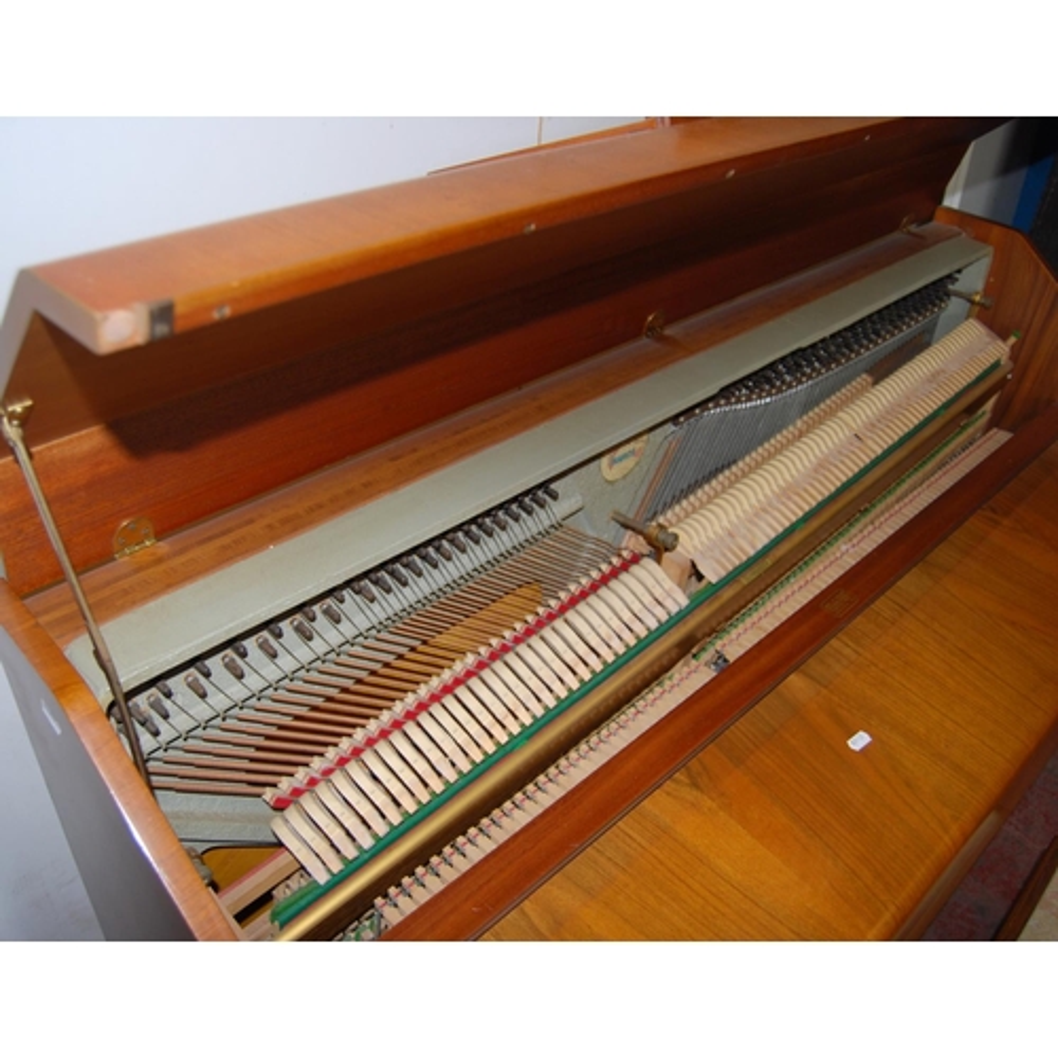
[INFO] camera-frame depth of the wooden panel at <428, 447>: 1.57 m
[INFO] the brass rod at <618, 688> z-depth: 1.53 m
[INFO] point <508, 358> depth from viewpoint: 1.62 m
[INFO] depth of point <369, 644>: 1.53 m
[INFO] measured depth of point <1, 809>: 1.75 m
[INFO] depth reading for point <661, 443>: 1.82 m
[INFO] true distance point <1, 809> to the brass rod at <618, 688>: 0.84 m
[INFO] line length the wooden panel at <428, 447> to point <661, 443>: 0.39 m
